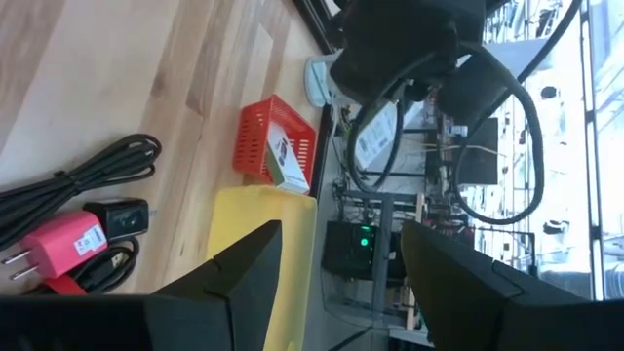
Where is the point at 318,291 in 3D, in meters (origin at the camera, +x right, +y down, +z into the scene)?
(0.044, 1.057, 2.934)

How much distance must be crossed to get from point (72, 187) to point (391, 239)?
9.904 ft

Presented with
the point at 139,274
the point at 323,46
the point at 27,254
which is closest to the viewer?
the point at 27,254

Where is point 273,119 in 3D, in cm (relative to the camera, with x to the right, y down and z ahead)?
(-6.0, -8.7, 47.4)

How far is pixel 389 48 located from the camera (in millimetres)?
196

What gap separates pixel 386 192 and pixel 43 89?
3.220 meters

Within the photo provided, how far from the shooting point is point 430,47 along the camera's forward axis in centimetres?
18.6

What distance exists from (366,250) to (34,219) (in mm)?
2848

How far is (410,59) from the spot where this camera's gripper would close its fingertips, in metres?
0.136

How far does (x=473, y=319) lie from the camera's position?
2.64 inches

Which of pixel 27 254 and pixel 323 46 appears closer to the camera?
pixel 27 254

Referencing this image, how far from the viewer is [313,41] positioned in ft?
2.111

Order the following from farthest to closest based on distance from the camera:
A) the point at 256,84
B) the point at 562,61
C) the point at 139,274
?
the point at 562,61 → the point at 256,84 → the point at 139,274

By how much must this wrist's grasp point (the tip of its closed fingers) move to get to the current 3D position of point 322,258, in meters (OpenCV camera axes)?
(0.072, 0.754, 2.886)

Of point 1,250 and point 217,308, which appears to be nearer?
point 217,308

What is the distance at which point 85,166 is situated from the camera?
24.5cm

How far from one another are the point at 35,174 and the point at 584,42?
4.681 meters

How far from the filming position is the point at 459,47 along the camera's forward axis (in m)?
0.187

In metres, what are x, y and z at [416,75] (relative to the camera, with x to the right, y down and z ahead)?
(0.069, -0.068, 0.210)

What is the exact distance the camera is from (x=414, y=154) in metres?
3.329

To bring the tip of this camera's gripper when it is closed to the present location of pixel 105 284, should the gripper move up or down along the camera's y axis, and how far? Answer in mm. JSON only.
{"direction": "down", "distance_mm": 70}

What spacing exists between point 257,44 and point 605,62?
427.2cm

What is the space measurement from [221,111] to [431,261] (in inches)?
14.67

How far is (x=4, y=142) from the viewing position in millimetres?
212

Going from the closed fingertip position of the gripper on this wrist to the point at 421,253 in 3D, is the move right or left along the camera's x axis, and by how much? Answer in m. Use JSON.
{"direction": "right", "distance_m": 0.020}

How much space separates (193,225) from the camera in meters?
0.374
